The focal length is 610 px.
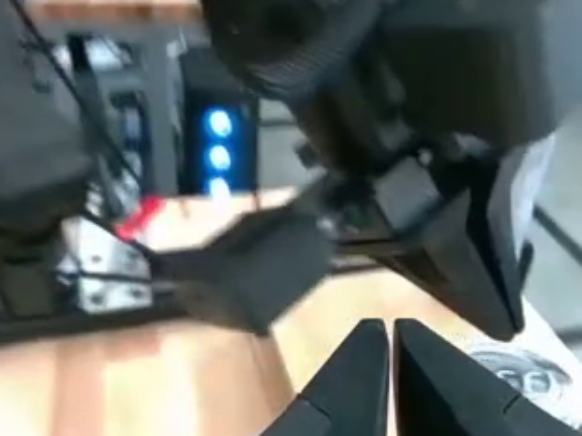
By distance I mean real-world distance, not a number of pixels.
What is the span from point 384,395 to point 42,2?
5.001 feet

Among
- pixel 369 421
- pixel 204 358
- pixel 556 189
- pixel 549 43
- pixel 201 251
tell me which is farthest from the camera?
pixel 556 189

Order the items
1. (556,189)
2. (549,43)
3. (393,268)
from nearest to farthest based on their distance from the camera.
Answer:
1. (549,43)
2. (393,268)
3. (556,189)

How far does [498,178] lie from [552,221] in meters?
2.23

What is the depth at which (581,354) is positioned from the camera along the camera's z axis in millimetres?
1635

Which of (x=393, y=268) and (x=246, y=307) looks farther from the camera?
(x=393, y=268)

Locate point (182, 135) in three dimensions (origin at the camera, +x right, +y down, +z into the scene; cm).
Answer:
(-33.4, -25.6, 196.4)

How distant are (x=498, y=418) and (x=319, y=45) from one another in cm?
13.2

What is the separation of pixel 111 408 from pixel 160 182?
4.297 feet

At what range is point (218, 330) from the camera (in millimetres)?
493

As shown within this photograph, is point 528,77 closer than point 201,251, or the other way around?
point 528,77

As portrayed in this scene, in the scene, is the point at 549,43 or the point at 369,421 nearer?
the point at 369,421

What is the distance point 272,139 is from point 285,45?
2.63 metres

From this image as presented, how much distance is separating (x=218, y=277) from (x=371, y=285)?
329 mm

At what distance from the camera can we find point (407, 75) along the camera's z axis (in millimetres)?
175

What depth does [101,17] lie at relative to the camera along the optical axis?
1.42 m

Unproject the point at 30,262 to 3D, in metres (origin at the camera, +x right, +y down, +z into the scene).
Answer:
(-0.186, 0.033, 0.455)

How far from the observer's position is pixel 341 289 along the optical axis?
18.54 inches

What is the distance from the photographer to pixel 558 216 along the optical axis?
228.3cm

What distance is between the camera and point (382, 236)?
0.642 feet

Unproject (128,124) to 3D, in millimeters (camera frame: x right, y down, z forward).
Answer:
(-513, -296, 2011)

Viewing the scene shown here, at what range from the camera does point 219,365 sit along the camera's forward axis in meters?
0.46

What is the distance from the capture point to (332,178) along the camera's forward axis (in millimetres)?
201
